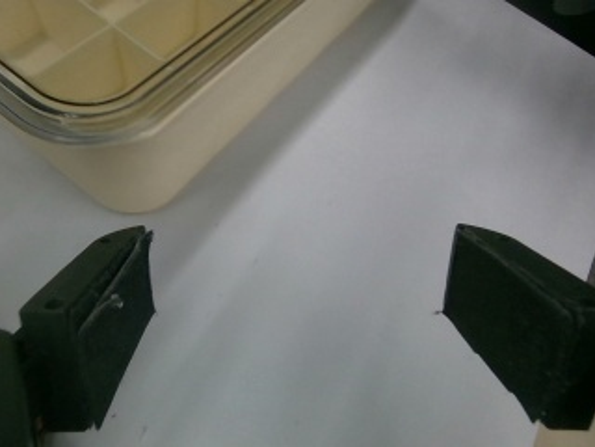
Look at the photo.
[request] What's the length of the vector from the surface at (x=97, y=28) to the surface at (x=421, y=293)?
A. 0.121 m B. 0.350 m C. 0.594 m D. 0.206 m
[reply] D
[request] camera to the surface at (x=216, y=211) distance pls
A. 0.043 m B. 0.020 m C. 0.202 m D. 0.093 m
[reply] C
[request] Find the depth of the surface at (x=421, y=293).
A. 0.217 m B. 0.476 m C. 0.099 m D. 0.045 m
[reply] A
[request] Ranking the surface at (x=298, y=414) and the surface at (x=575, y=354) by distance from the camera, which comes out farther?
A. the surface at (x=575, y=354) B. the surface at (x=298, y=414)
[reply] B
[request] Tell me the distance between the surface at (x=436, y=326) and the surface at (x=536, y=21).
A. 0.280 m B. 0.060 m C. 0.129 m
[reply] A
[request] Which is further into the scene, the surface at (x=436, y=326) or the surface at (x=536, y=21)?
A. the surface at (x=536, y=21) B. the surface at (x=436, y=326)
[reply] A
